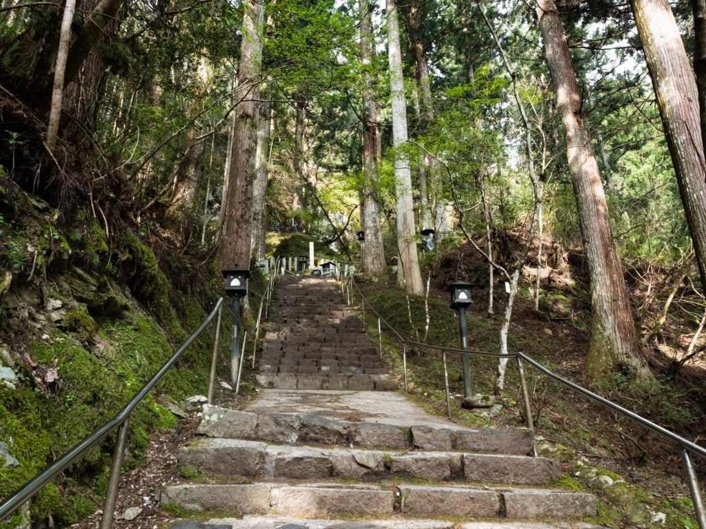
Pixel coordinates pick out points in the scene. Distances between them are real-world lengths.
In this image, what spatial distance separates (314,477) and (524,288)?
32.1ft

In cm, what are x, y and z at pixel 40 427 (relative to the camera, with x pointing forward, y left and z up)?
(225, 167, -87)

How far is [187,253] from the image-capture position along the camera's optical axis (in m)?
7.05

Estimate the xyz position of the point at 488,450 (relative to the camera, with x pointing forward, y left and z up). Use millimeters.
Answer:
(3670, -1178, -1615)

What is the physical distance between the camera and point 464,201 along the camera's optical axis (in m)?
9.63

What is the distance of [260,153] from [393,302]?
7.18 metres

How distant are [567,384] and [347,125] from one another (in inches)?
691

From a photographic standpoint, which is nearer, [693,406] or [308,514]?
[308,514]

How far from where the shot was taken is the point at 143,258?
4.59m

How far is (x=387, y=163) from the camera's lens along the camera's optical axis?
10.6m

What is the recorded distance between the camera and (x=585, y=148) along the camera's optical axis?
7.83 meters

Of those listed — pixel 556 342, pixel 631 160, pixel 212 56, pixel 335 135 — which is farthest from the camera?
pixel 631 160

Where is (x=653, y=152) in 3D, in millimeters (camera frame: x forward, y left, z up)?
(22219, -15804, 5897)

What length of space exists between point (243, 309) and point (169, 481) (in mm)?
5683

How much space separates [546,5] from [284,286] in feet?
32.9

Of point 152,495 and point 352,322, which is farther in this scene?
point 352,322

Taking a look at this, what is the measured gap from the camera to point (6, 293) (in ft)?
8.66

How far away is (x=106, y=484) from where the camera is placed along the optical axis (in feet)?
8.35

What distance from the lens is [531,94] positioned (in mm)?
8484

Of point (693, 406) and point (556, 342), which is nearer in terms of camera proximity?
point (693, 406)

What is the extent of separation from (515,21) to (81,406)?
1903cm

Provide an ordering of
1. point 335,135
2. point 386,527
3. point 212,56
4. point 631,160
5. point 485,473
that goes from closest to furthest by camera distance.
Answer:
point 386,527, point 485,473, point 212,56, point 335,135, point 631,160

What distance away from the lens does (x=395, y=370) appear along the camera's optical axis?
7.23 metres
